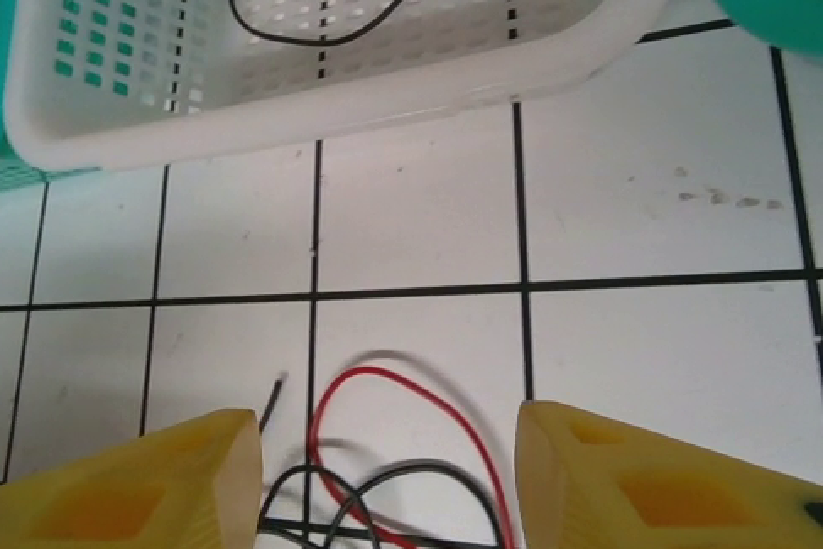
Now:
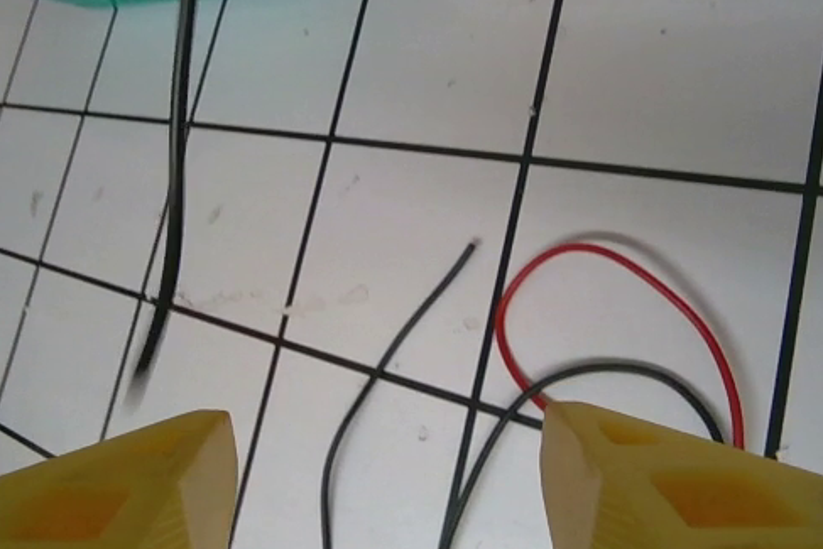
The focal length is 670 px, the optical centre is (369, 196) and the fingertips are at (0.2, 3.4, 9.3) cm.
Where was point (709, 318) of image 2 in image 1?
[469, 412]
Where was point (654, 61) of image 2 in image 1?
[397, 196]
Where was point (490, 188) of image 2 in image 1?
[288, 326]
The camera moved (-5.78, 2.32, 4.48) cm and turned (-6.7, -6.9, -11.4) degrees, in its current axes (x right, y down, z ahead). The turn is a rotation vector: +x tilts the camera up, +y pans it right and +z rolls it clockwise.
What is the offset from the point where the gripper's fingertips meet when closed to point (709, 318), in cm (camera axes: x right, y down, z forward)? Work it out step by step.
In image 1: (469, 412)
Lens distortion: small
Without the rotation = (469, 412) rotated by (6.7, 6.9, 11.4) degrees = (511, 355)
Shift in x = 511 - 709 = -198 px
Pixels from centre = 511 - 369 = 142 px
Depth = (focal length · move right - pixels from centre · move ahead) / shift = (670 · (-5.78) - 142 · 4.48) / (-198) = (-3872.6 - 636.16) / (-198) = -4508.76 / (-198) = 22.8 cm
Right of the camera = (x - centre x) · depth / focal length = (709 - 369) · 22.8 / 670 = 11.6 cm
Down from the camera = (y - centre y) · depth / focal length = (318 - 196) · 22.8 / 670 = 4.2 cm
From the fingertips = (right, down, depth) - fingertips = (11.6, 4.2, 22.8) - (0.2, 3.4, 9.3) = (11.4, 0.8, 13.5) cm
Would the fingertips close on that exact spot? no
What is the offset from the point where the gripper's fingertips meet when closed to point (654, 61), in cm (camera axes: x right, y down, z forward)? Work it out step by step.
In image 1: (397, 196)
Lens distortion: small
Without the rotation = (397, 196) rotated by (6.7, 6.9, 11.4) degrees = (486, 131)
Shift in x = 486 - 654 = -168 px
Pixels from centre = 486 - 369 = 117 px
Depth = (focal length · move right - pixels from centre · move ahead) / shift = (670 · (-5.78) - 117 · 4.48) / (-168) = (-3872.6 - 524.16) / (-168) = -4396.76 / (-168) = 26.2 cm
Right of the camera = (x - centre x) · depth / focal length = (654 - 369) · 26.2 / 670 = 11.1 cm
Down from the camera = (y - centre y) · depth / focal length = (61 - 196) · 26.2 / 670 = -5.3 cm
From the fingertips = (right, down, depth) - fingertips = (11.1, -5.3, 26.2) - (0.2, 3.4, 9.3) = (10.9, -8.7, 16.9) cm
Would the fingertips close on that exact spot? no
